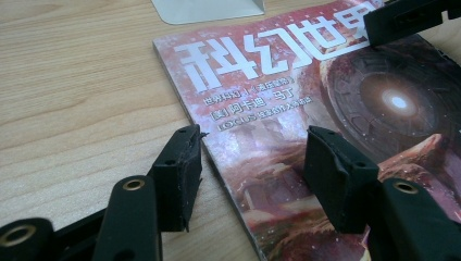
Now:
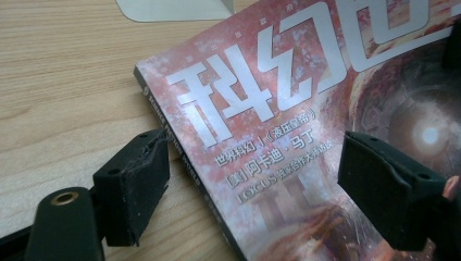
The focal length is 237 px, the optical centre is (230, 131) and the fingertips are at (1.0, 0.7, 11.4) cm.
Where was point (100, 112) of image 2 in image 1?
[139, 101]
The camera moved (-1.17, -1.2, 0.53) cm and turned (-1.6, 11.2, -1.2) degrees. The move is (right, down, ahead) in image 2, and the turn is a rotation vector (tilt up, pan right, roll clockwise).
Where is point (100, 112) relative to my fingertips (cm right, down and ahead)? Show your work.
Match in image 1: (139, 101)
Lens distortion: small
Corrected for the turn = (139, 101) rotated by (1.6, -11.2, 1.2) degrees = (81, 88)
Disparity in y = 88 - 112 = -24 px
Pixels from centre = 88 - 131 = -43 px
Depth = (focal length * move down - pixels from centre * move ahead) / disparity = (237 * (-1.2) - (-43) * 0.53) / (-24) = (-284.4 - (-22.79)) / (-24) = -261.61 / (-24) = 10.9 cm
Right of the camera = (x - centre x) * depth / focal length = (100 - 230) * 10.9 / 237 = -6.0 cm
Down from the camera = (y - centre y) * depth / focal length = (112 - 131) * 10.9 / 237 = -0.9 cm
From the fingertips = (right, down, depth) - fingertips = (-6.0, -0.9, 10.9) - (1.0, 0.7, 11.4) = (-7.0, -1.6, -0.5) cm
Between the fingers? no
